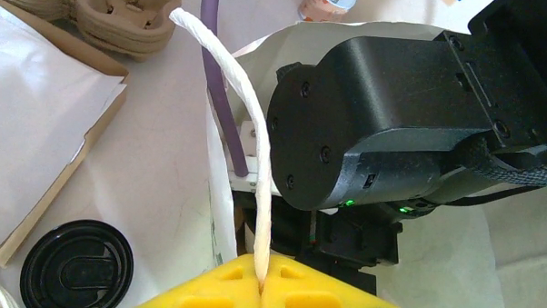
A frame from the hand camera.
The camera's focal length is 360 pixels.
**Figure out the distance from the fingertips to the black lid @ (x=76, y=273). Reply in plain English.**
Close to 292 mm.

